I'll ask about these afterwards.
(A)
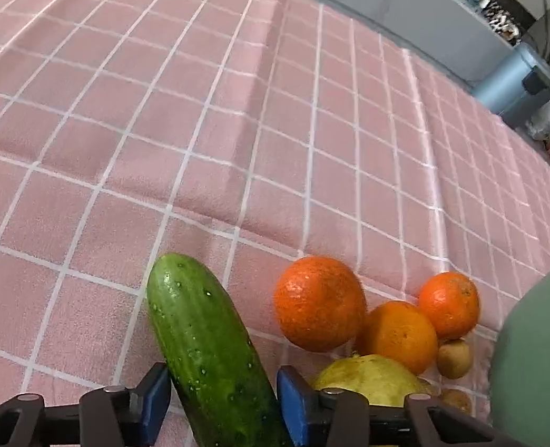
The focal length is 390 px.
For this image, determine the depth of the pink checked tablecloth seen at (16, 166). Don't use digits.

Eighteen centimetres

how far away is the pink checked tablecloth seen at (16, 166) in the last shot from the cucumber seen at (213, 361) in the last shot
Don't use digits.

Fifteen centimetres

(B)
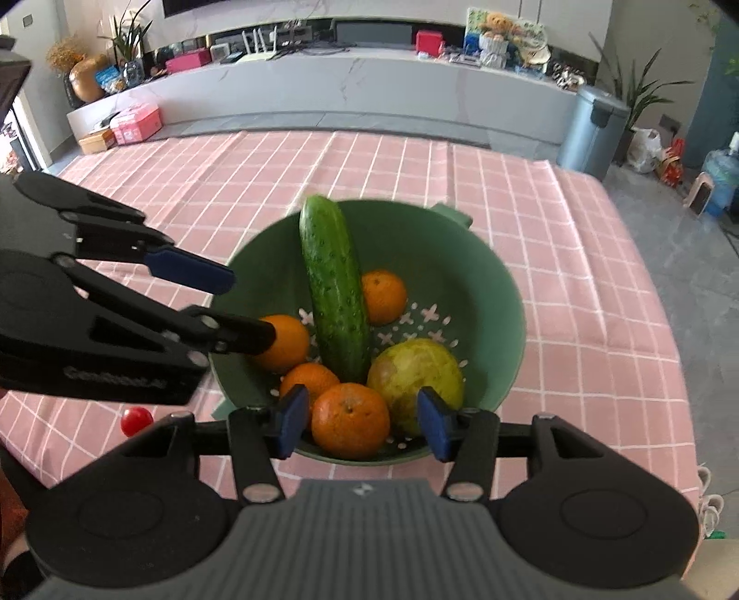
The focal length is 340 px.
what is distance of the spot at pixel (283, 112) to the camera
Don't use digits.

One hundred fifty-six centimetres

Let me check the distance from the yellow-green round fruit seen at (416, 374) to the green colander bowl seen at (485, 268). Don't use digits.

Ten centimetres

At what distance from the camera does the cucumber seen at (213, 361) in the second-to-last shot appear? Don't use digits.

Thirteen centimetres

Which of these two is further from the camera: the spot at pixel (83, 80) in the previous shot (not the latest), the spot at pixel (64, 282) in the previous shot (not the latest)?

The spot at pixel (83, 80) in the previous shot (not the latest)

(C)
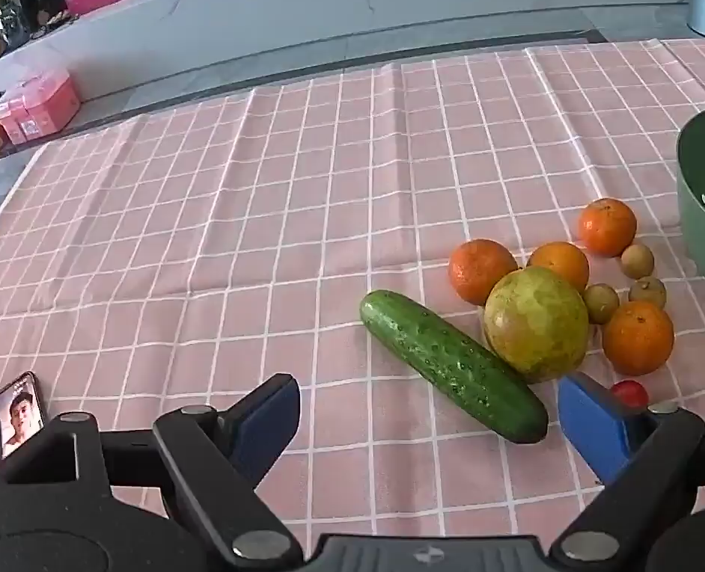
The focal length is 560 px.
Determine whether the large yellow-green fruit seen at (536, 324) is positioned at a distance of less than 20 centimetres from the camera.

No

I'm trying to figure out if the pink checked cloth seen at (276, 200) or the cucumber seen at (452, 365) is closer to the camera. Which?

The cucumber

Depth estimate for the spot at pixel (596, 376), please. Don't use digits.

Thirty-two centimetres

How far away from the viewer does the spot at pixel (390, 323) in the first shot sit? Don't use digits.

Nineteen centimetres

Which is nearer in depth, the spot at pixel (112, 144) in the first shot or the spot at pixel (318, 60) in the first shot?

The spot at pixel (112, 144) in the first shot

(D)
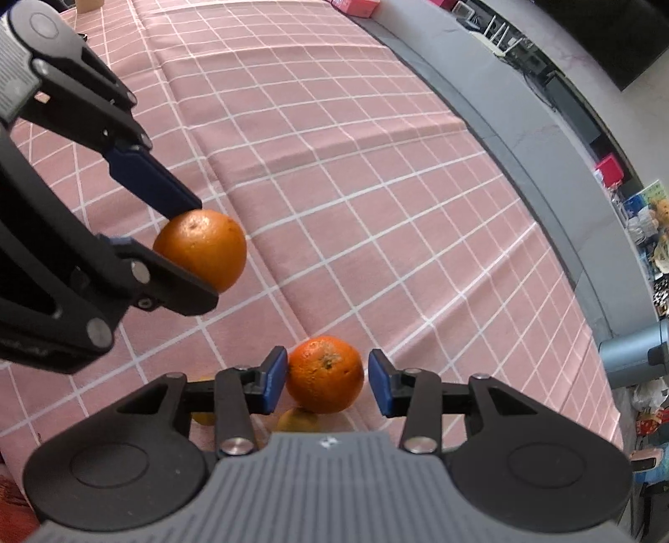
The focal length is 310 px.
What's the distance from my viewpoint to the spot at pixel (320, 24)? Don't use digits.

Thirty-six centimetres

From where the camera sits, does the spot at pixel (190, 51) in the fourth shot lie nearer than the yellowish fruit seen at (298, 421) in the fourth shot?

No

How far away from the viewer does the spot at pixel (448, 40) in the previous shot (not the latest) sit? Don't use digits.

One hundred fifty-eight centimetres

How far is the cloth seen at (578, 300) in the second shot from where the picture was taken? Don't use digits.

Thirty centimetres

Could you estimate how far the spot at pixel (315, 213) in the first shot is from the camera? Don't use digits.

Twenty-five centimetres

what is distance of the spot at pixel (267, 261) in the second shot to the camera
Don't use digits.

Twenty-five centimetres

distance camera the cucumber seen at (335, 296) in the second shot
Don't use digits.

Twenty-three centimetres

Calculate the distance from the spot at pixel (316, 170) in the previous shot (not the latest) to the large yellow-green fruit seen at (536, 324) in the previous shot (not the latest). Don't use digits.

Thirty centimetres

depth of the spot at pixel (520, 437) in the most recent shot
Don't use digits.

Five centimetres

